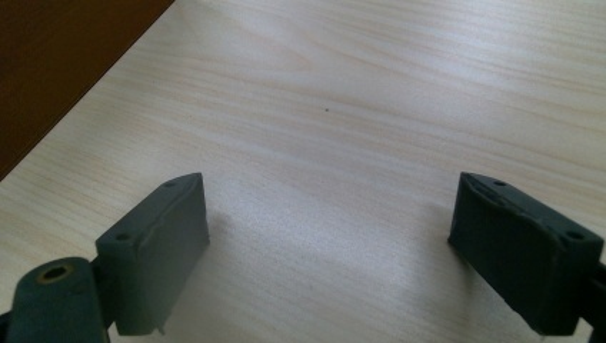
1. The point at x=529, y=106: less than 20 cm from camera? Return a boolean.
true
2. The point at x=398, y=83: less than 6 cm from camera? Return a boolean.
false
3. The point at x=602, y=189: less than 7.4 cm from camera? Return a boolean.
false
4. The point at x=220, y=280: less than 20 cm from camera? Return a boolean.
true
5. The point at x=519, y=252: less than 3.4 cm from camera? Return a boolean.
false
6. The point at x=398, y=212: less than 20 cm from camera? Return a boolean.
true
7. distance camera the point at x=170, y=326
I need it in cm.
8.9 cm
